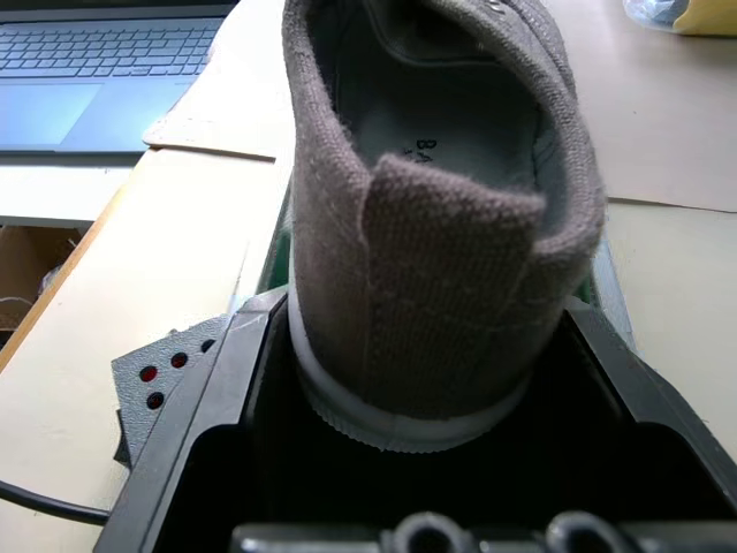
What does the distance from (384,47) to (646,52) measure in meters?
0.28

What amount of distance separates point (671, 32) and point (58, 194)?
1.470ft

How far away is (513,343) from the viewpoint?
60 millimetres

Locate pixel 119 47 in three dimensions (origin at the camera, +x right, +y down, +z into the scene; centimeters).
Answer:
(-25.7, -23.9, 46.3)

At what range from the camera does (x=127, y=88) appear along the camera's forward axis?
1.361ft

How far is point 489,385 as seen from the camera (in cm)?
6.6

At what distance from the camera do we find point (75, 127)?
14.96 inches

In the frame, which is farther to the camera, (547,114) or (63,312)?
(63,312)

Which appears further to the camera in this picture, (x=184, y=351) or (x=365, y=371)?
(x=184, y=351)

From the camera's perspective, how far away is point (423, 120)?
0.09 metres

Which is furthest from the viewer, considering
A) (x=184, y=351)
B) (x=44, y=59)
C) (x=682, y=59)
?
(x=44, y=59)

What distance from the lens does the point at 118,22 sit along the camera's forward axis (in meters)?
0.49

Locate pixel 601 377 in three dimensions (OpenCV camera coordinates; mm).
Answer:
(34, 14, 65)

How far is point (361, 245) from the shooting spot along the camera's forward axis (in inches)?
2.10

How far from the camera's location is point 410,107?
89mm

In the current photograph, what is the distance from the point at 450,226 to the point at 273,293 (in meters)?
0.04

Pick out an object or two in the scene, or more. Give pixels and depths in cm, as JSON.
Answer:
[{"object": "taupe canvas sneaker", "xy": [443, 196], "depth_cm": 4.9}]
